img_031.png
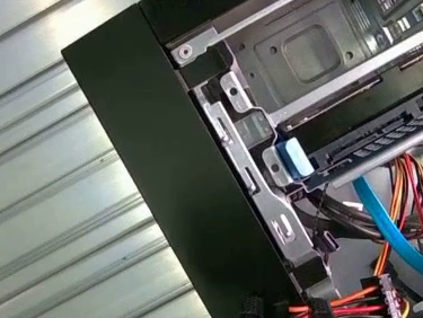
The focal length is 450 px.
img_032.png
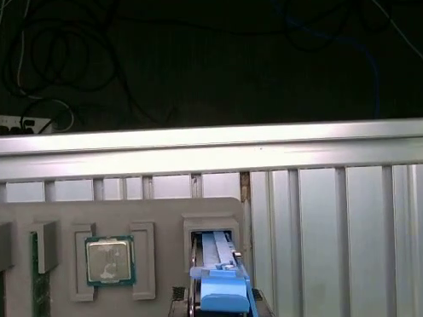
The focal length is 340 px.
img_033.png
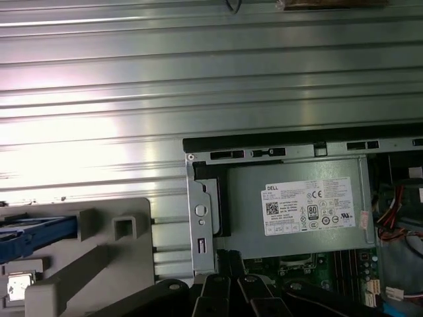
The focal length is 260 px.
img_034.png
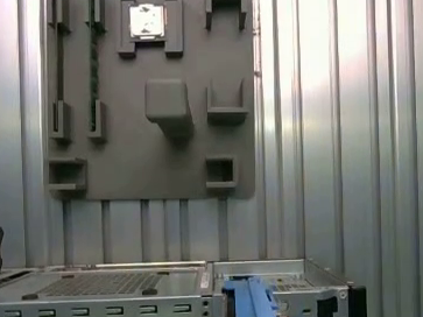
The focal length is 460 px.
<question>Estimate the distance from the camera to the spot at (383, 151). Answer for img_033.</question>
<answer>0.213 metres</answer>
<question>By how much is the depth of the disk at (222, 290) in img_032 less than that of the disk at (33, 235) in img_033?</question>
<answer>0.120 metres</answer>
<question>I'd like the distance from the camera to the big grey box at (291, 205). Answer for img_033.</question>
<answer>0.217 metres</answer>
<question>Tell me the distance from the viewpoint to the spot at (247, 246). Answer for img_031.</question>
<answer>0.173 metres</answer>
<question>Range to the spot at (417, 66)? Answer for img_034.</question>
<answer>0.482 metres</answer>
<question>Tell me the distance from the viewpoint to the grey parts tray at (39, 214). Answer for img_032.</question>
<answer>0.259 metres</answer>
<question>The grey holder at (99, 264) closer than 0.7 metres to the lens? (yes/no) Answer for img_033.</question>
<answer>yes</answer>
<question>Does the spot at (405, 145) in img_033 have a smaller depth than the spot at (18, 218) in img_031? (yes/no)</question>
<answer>yes</answer>
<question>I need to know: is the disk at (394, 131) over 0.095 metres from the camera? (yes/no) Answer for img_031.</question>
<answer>yes</answer>
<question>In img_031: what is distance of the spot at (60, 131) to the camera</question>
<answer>0.362 metres</answer>
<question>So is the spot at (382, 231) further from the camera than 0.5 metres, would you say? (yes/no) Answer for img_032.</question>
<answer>no</answer>
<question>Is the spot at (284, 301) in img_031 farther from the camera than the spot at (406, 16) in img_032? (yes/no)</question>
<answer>no</answer>
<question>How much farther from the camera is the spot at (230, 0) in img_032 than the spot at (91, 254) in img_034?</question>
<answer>0.652 metres</answer>
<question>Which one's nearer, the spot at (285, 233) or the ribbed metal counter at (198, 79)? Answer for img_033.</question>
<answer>the spot at (285, 233)</answer>
